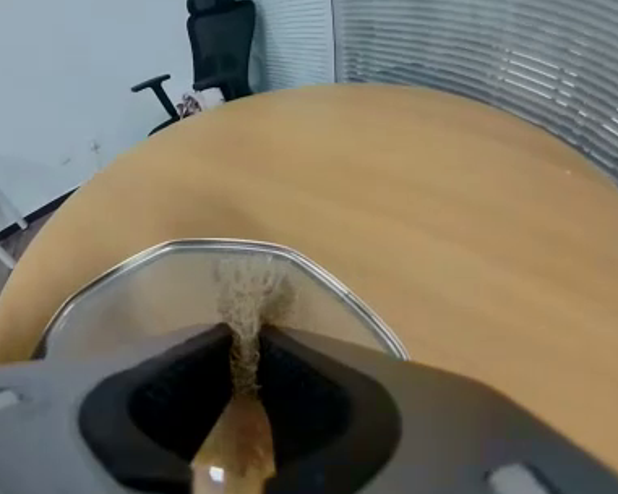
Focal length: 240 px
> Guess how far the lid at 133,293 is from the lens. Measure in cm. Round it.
20
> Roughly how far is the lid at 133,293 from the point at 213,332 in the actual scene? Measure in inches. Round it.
7
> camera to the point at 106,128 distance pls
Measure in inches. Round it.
51
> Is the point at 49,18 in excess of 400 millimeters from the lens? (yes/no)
Yes
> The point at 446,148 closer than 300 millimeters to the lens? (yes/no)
No
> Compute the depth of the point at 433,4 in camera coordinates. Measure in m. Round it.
0.42
